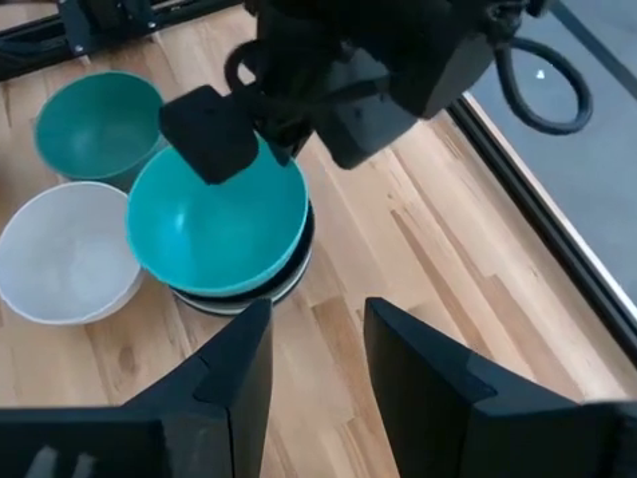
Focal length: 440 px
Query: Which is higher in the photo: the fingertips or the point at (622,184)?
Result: the point at (622,184)
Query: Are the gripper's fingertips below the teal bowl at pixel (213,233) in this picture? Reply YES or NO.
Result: YES
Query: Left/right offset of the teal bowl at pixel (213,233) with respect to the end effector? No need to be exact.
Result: 7 centimetres to the left
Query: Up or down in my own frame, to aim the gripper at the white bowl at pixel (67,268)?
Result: down
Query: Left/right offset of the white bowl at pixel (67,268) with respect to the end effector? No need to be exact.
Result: 24 centimetres to the left
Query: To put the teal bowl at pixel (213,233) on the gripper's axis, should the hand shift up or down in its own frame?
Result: down
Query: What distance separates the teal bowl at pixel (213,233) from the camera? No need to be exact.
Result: 39 centimetres
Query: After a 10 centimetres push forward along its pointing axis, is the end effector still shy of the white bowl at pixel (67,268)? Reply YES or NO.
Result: YES
